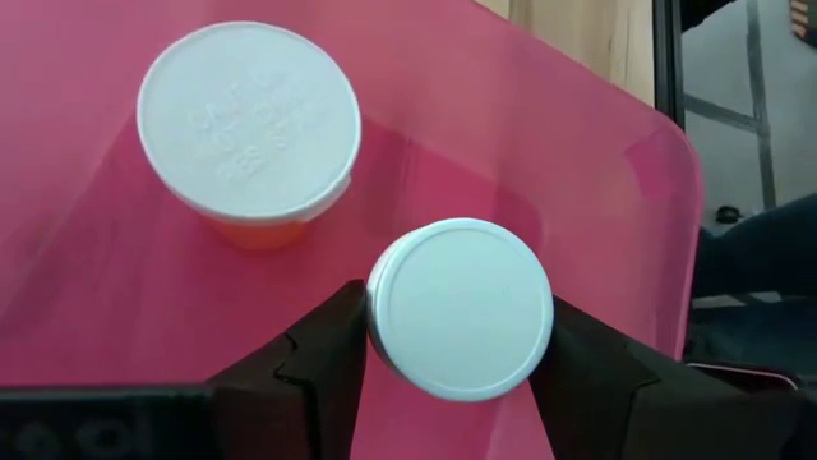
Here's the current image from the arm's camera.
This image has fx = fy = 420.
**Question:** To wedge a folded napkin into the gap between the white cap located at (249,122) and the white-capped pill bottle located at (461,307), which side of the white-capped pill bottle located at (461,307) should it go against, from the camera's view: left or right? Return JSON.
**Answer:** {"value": "left"}

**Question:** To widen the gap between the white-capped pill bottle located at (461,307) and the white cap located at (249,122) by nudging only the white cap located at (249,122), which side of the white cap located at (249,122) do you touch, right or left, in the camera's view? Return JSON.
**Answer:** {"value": "right"}

